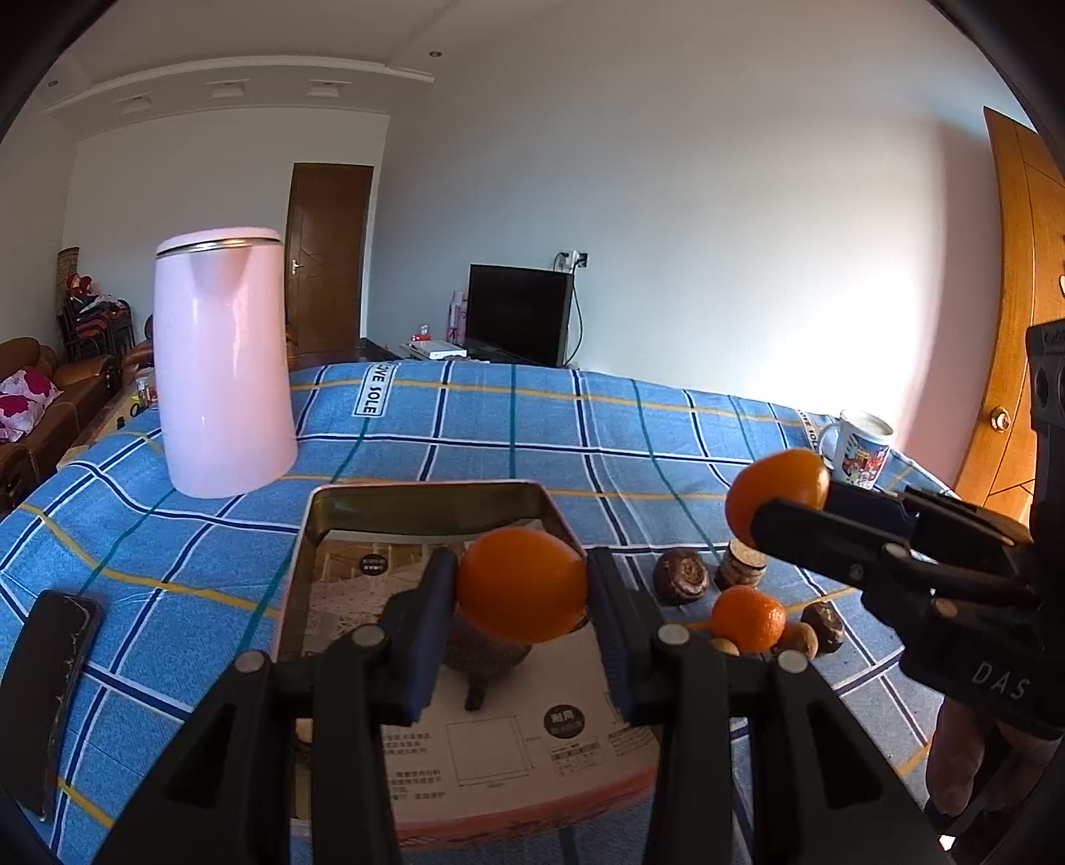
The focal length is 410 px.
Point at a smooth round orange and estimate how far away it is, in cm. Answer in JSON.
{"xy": [523, 583], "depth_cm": 10.4}
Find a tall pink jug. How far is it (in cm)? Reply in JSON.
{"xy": [219, 295], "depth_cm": 21.8}
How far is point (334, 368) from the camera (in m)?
0.443
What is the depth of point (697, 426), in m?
0.477
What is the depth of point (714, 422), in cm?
48.3
